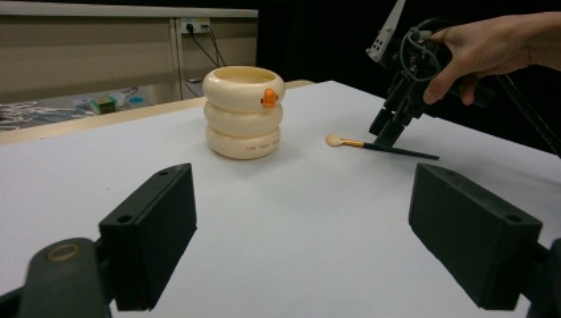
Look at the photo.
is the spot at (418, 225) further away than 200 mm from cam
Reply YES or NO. NO.
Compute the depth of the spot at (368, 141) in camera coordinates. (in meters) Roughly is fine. The camera is 0.46 m from the spot at (368, 141).
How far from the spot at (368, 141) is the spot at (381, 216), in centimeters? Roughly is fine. Around 18 cm.
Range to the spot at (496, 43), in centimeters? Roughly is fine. Estimated at 30 cm.
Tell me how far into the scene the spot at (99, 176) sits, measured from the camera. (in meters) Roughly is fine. Around 0.32 m.
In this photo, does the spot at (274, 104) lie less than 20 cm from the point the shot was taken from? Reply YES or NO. NO.
